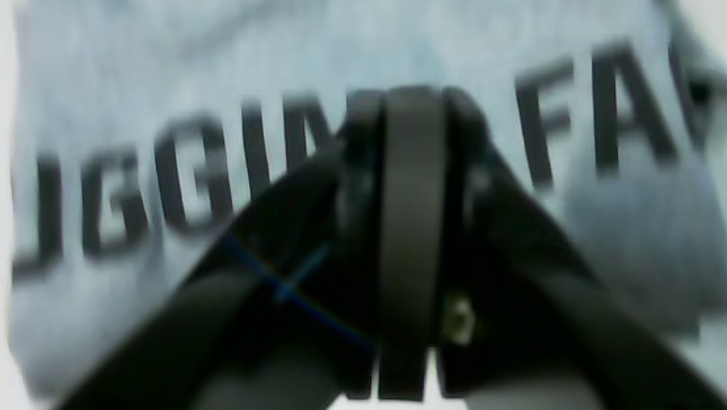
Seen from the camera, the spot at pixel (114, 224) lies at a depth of ten inches.
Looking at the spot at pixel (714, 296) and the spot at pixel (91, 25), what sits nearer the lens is the spot at pixel (714, 296).
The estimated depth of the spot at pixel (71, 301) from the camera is ten inches.
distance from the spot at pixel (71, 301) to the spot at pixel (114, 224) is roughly one inch
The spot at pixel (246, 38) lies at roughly ten inches from the camera.
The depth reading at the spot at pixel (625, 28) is nine inches.
